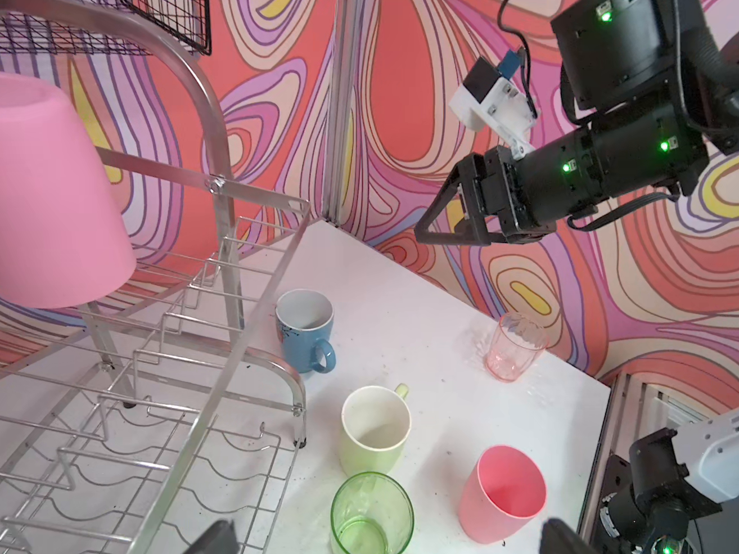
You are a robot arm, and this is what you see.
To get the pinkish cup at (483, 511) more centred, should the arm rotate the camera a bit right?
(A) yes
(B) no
(A) yes

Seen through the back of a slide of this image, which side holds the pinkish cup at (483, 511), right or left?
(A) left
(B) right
(A) left

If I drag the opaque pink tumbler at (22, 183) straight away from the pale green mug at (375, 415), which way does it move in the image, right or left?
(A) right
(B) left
(B) left

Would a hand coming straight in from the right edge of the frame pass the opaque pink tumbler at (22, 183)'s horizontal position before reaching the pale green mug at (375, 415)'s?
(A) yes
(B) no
(B) no

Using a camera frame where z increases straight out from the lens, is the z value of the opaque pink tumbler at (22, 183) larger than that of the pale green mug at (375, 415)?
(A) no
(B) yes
(A) no

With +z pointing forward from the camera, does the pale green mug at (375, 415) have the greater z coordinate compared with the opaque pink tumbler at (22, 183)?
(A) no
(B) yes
(B) yes

